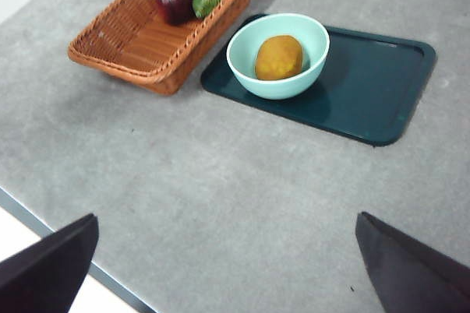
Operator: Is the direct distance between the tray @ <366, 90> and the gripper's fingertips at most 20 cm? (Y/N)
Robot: N.
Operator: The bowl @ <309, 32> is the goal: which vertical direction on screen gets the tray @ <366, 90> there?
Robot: Up.
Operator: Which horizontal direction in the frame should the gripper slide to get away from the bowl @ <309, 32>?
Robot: Left.
